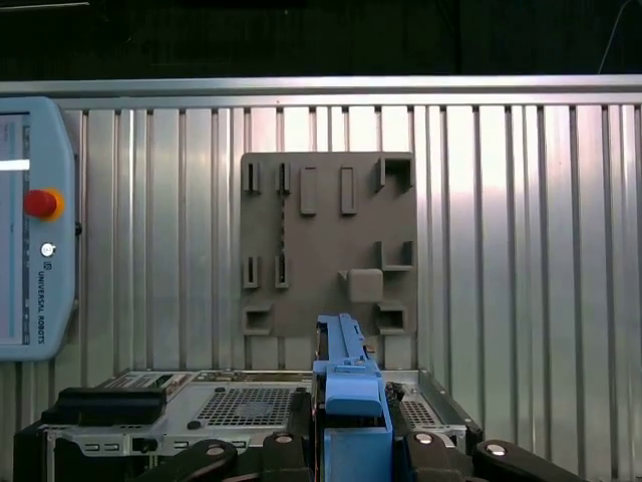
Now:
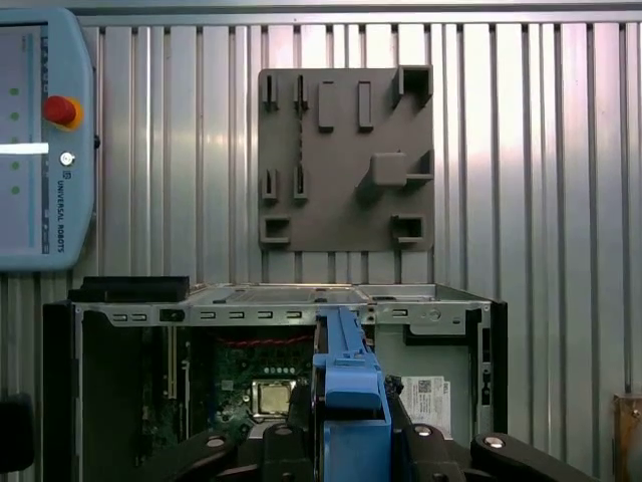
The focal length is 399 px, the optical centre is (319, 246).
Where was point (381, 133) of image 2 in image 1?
[364, 217]
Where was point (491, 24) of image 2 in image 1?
[474, 106]
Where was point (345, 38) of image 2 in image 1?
[328, 120]
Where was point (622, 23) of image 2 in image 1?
[604, 105]
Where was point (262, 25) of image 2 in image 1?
[245, 107]
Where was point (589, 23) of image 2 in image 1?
[571, 105]
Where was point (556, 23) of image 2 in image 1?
[539, 105]
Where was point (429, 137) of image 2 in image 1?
[412, 223]
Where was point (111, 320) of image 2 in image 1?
[83, 450]
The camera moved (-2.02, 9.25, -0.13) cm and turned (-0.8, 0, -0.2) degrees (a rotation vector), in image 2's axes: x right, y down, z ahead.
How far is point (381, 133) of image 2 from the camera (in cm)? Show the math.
Same point in image 1: (364, 217)
Lens distortion: small
Corrected for the turn = (364, 217) rotated by (0.8, 0, 0.2) degrees = (364, 212)
Disparity in y = 212 - 133 = 79 px
Pixels from centre = 212 - 246 = -34 px
Depth = (focal length * move down - pixels from centre * move ahead) / disparity = (399 * 9.25 - (-34) * (-0.13)) / 79 = (3690.75 - 4.42) / 79 = 3686.33 / 79 = 46.7 cm
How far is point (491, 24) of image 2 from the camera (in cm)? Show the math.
Same point in image 1: (474, 106)
Lens distortion: small
Corrected for the turn = (474, 106) rotated by (0.8, 0, 0.2) degrees = (475, 100)
Disparity in y = 100 - 24 = 76 px
Pixels from centre = 100 - 246 = -146 px
Depth = (focal length * move down - pixels from centre * move ahead) / disparity = (399 * 9.25 - (-146) * (-0.13)) / 76 = (3690.75 - 18.98) / 76 = 3671.77 / 76 = 48.3 cm
